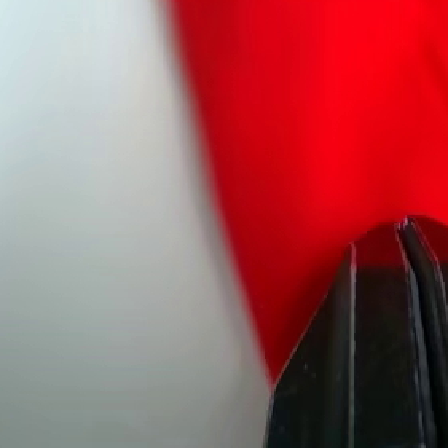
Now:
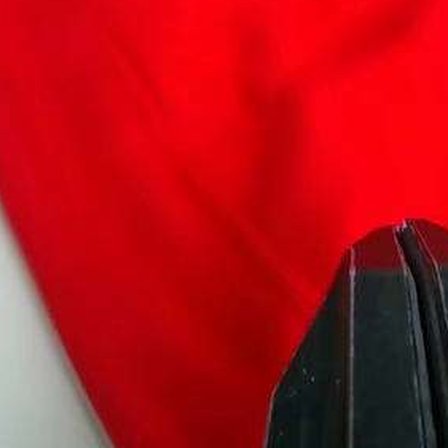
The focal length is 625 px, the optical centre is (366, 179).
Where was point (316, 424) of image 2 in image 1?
on the gripper
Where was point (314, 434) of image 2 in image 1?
on the gripper
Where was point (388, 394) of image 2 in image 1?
on the gripper
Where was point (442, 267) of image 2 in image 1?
on the gripper
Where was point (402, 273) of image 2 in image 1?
on the gripper
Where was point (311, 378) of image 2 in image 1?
on the gripper
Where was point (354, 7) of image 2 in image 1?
out of view
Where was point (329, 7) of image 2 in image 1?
out of view
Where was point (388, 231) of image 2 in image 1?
on the gripper
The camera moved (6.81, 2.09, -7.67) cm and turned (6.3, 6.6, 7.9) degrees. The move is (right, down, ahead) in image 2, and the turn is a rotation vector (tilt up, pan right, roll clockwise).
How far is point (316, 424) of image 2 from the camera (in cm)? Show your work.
Match in image 1: it moves with the camera, so can't triangulate
Depth by eye ≈ 5.9 cm
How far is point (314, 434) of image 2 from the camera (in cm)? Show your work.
Match in image 1: it moves with the camera, so can't triangulate
Depth by eye ≈ 5.8 cm
